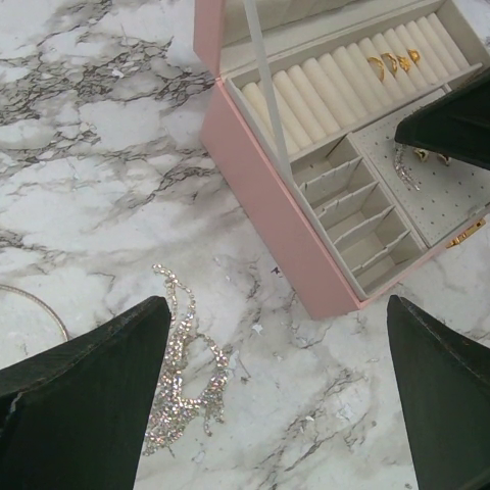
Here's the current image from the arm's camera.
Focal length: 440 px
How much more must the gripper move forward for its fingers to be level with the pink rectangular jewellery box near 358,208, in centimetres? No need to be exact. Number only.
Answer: 15
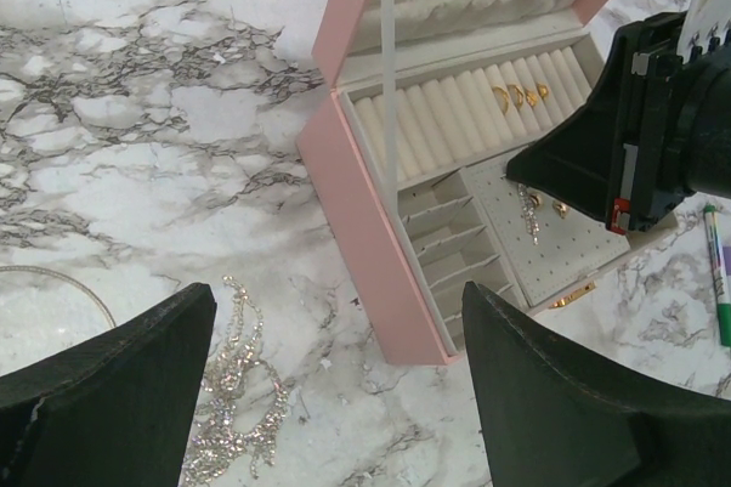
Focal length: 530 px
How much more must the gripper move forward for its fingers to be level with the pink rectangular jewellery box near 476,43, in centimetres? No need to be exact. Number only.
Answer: 24
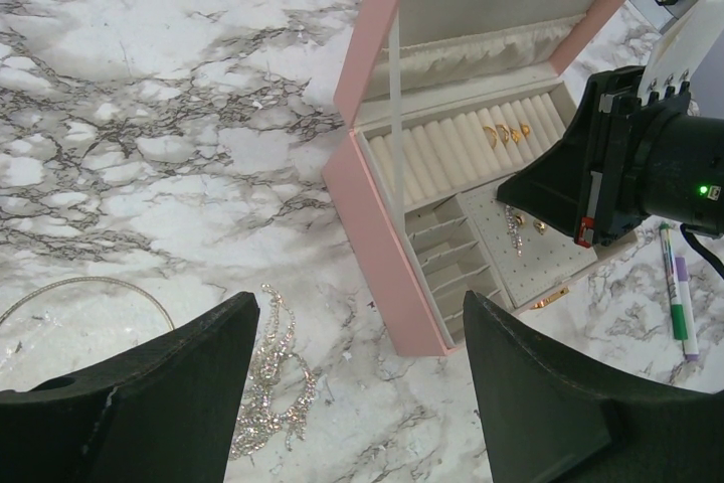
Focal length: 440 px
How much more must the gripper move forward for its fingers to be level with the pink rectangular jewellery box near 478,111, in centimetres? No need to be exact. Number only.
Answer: 25
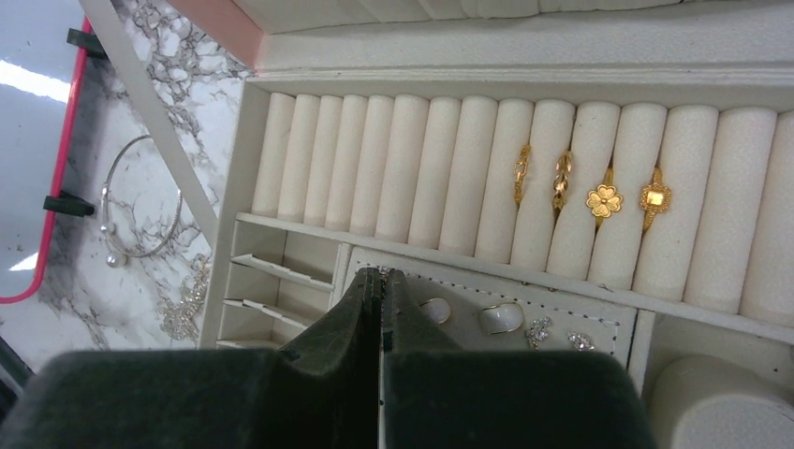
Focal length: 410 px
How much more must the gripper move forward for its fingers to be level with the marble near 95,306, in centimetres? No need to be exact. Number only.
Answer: 11
